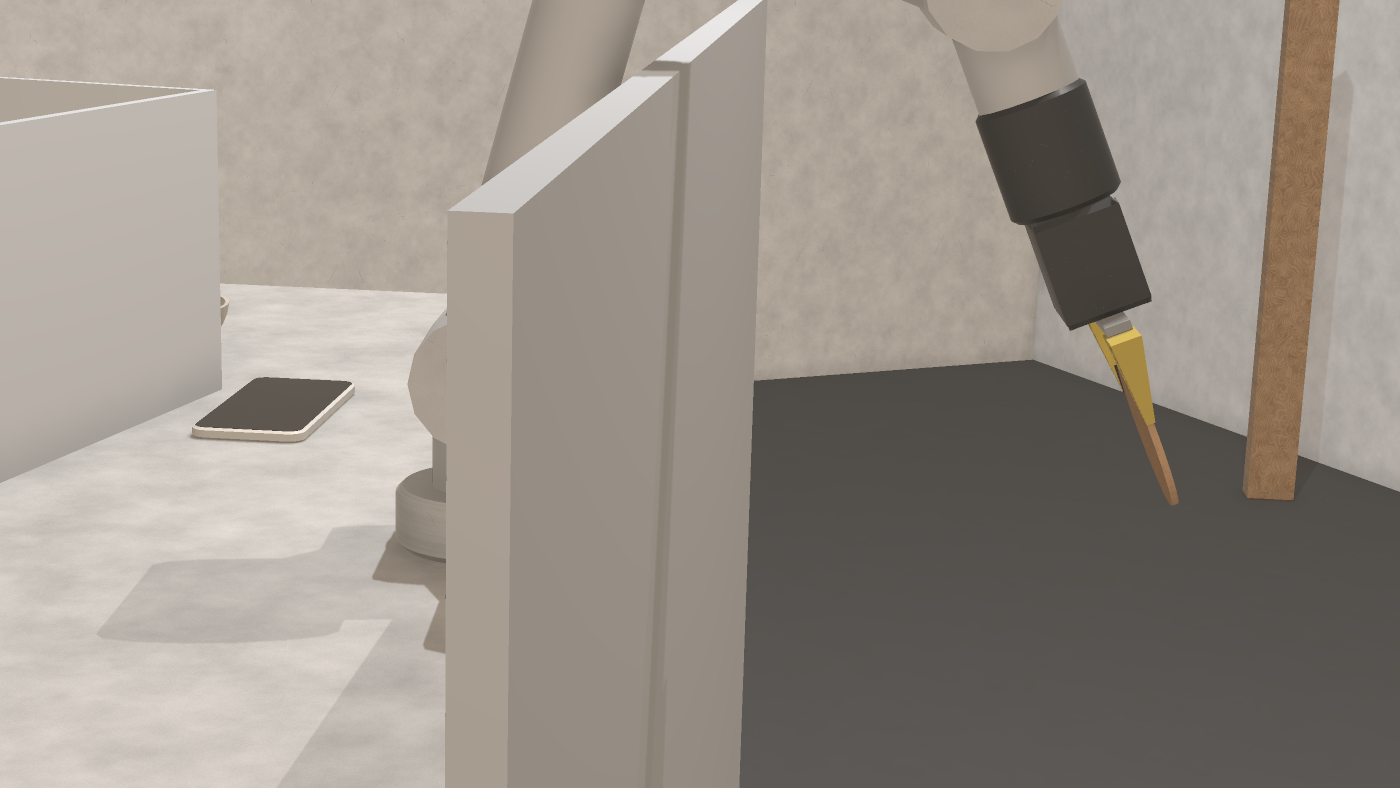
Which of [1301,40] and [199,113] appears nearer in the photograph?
[199,113]

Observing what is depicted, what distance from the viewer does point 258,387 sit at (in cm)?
162.5

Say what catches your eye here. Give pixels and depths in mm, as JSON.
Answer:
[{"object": "coaster", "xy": [1153, 449], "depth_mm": 1251}]

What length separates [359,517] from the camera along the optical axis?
4.383ft

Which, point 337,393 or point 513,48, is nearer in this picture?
point 337,393

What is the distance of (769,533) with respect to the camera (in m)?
4.143

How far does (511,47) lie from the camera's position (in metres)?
4.958

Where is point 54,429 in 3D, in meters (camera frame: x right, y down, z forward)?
(-0.415, 0.023, 1.440)

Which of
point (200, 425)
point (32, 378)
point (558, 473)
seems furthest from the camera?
point (200, 425)

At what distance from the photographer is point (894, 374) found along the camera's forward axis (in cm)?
552.1

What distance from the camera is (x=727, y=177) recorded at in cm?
158.0

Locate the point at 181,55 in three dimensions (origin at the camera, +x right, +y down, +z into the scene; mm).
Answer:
(-1078, -704, 4651)

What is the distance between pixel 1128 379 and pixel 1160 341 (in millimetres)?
4143

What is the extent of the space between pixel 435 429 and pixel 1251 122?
155.90 inches

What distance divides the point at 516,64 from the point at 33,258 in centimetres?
37.3

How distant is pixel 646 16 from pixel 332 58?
739 mm

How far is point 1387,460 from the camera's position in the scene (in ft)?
15.077

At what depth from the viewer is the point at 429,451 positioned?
1493 mm
